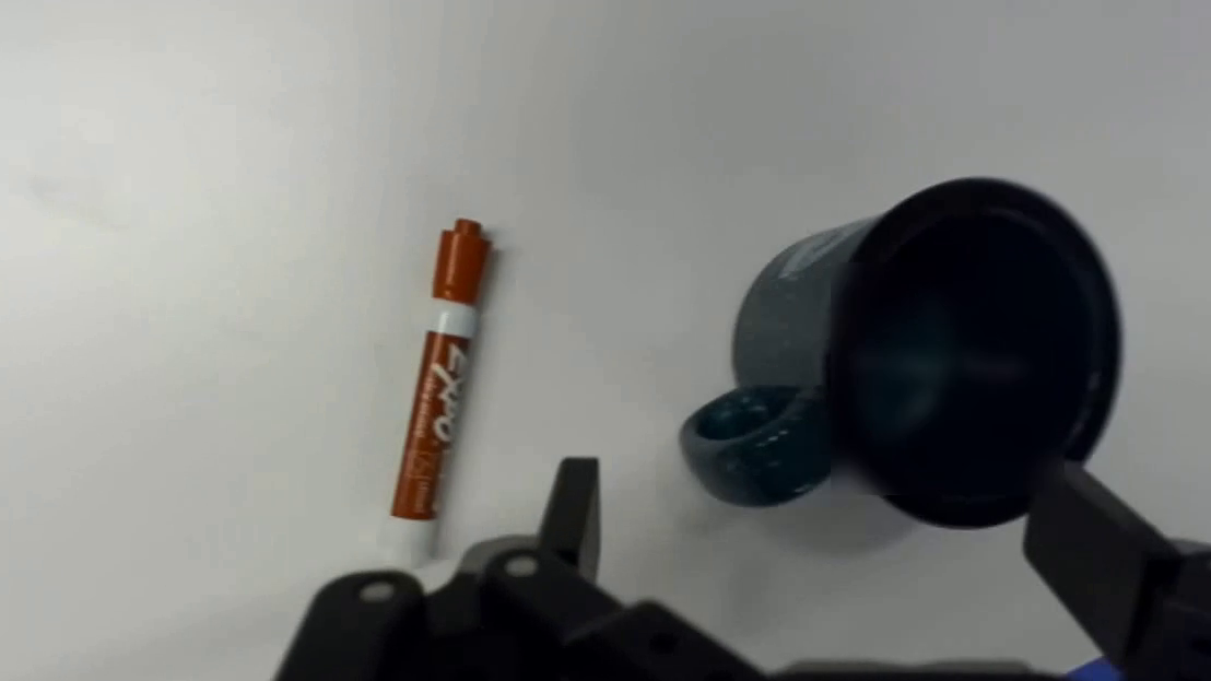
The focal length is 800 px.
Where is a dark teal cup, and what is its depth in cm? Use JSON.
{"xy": [930, 324], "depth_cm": 30.0}
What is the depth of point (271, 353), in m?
0.271
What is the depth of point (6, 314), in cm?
25.1
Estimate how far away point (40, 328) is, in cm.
25.4
